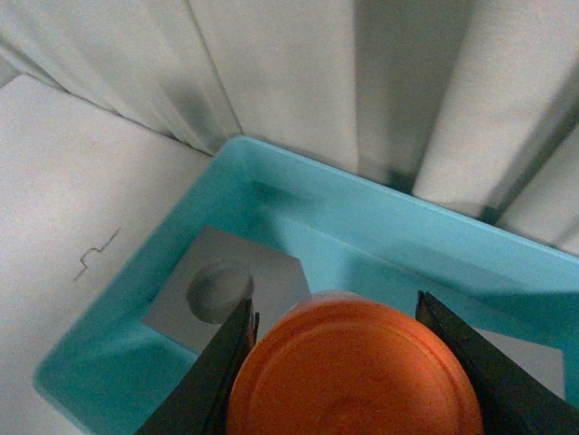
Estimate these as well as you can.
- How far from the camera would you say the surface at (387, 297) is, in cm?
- Roughly 32.6 centimetres
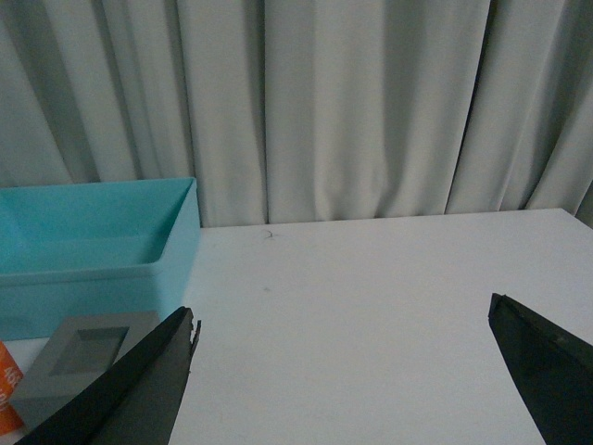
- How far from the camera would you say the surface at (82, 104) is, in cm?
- Roughly 51.2 centimetres
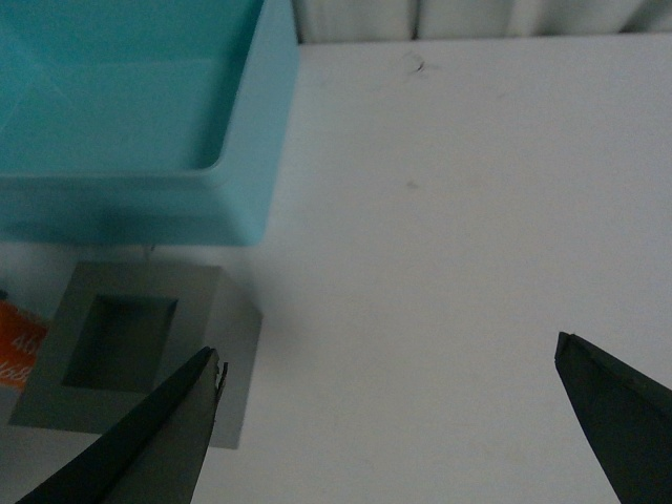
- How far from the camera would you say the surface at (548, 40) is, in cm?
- Roughly 39.3 centimetres
